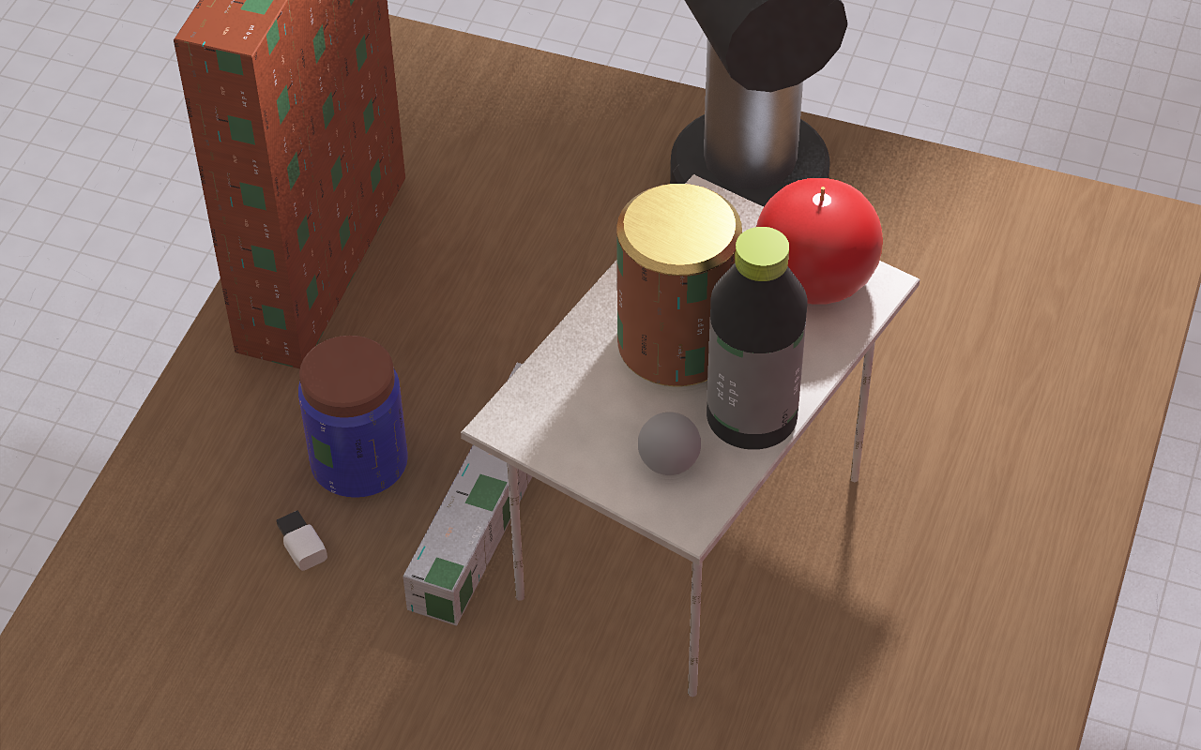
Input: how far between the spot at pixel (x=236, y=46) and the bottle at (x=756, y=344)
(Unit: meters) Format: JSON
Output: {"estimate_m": 0.40}
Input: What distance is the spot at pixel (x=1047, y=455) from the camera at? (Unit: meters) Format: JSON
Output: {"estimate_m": 1.67}
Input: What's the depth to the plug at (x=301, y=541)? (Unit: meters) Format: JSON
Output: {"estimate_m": 1.61}
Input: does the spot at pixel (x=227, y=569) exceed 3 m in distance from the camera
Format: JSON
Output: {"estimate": false}
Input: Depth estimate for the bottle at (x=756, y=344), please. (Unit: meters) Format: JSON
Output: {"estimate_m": 1.36}
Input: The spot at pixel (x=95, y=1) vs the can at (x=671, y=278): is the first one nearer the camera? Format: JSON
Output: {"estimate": false}
